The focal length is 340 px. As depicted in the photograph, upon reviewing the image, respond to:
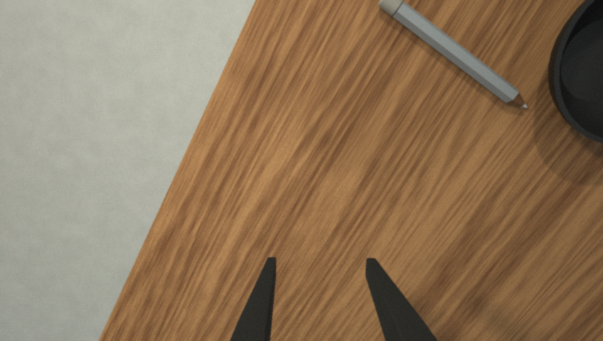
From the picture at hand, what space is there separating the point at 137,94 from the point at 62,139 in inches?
12.82

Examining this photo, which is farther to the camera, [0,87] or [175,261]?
[0,87]

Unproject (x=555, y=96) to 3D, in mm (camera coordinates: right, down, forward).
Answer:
(149, -43, 199)

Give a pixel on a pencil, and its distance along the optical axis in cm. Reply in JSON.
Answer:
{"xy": [452, 50], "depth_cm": 21.3}

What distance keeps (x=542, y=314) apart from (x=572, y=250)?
60mm

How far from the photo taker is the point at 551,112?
9.14 inches

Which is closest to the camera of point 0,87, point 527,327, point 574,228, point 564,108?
point 564,108

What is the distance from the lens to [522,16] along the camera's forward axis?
0.216 m

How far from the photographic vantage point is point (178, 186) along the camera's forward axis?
253 mm

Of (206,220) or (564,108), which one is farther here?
(206,220)

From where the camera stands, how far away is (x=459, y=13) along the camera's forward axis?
8.52 inches

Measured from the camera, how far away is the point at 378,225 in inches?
10.18

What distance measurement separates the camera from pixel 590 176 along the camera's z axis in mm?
244

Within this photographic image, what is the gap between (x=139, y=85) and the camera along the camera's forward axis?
113.6cm

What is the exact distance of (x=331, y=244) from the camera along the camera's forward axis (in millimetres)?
264

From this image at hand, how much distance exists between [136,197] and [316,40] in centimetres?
121.2

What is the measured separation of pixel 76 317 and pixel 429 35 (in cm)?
171.3

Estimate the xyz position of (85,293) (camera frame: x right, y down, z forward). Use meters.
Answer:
(-0.871, 0.495, 1.370)
